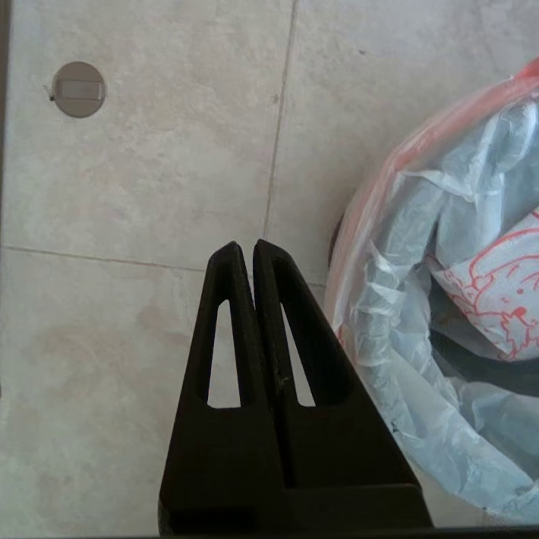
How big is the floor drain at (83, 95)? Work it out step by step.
Actual size ≈ 6.2 cm
Endpoints: (60, 68), (97, 111)
Size in the image = √((97 − 60)² + (111 − 68)²) = 57 px
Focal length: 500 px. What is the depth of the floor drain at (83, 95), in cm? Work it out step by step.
Depth = focal length × actual size ÷ size in the image = 500 × 6.2 ÷ 57 = 54.4 cm
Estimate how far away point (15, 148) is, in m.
0.56
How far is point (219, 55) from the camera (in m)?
0.54
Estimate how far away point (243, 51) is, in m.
0.54
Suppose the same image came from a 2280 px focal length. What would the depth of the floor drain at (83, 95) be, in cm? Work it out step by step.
Depth = focal length × actual size ÷ size in the image = 2280 × 6.2 ÷ 57 = 248.0 cm
